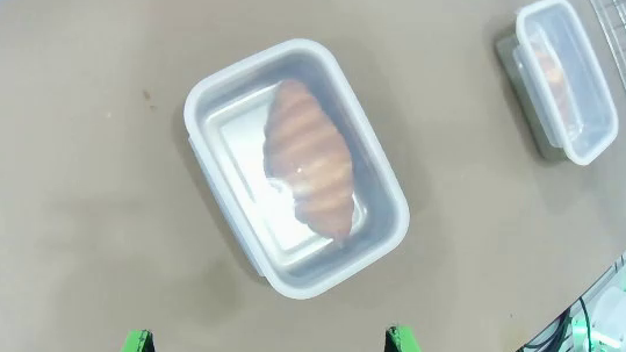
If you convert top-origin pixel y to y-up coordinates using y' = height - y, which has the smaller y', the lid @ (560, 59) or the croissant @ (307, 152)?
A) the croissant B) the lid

A)

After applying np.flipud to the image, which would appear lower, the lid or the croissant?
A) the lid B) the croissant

A)

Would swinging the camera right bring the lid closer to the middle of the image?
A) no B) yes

B)

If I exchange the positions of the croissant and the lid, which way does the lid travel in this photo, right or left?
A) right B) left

B)

